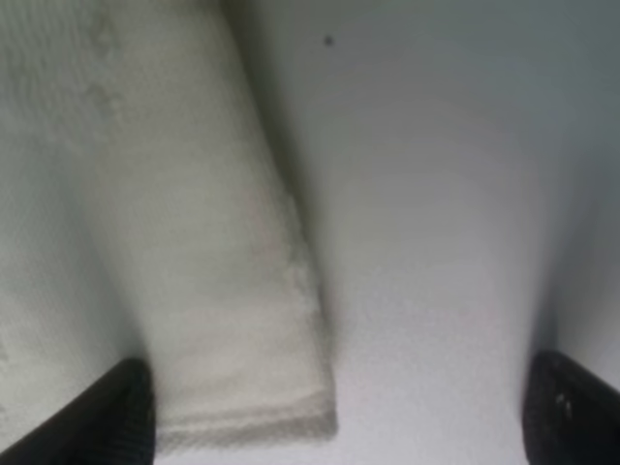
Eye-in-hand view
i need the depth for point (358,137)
About 104 millimetres.
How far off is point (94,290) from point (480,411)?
About 78 millimetres.
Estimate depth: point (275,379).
About 116 millimetres.
